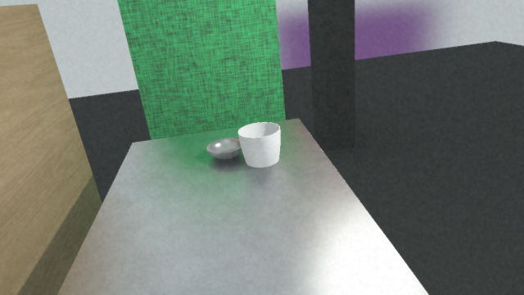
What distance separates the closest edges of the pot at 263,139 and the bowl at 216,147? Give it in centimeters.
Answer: 1.2 cm
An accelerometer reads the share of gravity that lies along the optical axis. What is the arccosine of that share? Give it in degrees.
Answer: 67 deg
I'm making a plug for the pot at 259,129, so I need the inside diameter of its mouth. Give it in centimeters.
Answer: 11.4 cm
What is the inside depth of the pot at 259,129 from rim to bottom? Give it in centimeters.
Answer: 8.5 cm
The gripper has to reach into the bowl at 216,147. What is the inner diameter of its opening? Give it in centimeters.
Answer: 11.0 cm
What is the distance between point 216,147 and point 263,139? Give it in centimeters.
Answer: 22.2 cm
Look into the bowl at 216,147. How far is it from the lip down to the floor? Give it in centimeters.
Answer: 2.7 cm
